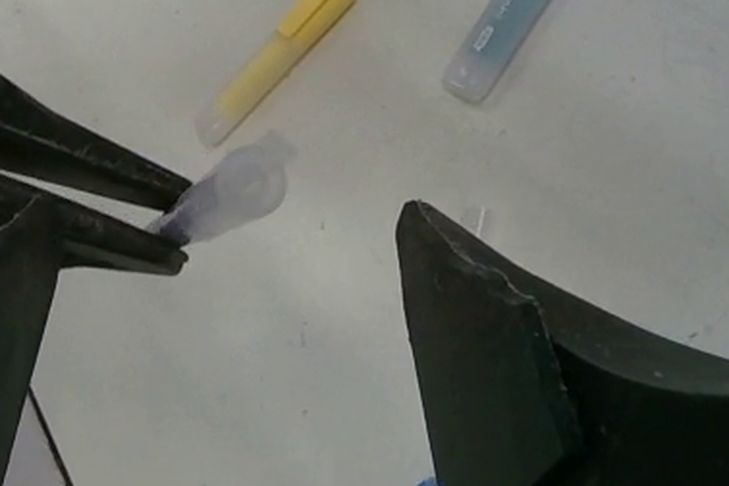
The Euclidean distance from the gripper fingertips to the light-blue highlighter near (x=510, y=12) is 0.247 m.
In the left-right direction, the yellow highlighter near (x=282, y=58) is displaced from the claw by 0.017 m to the right.
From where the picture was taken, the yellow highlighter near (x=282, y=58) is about 0.427 m away.
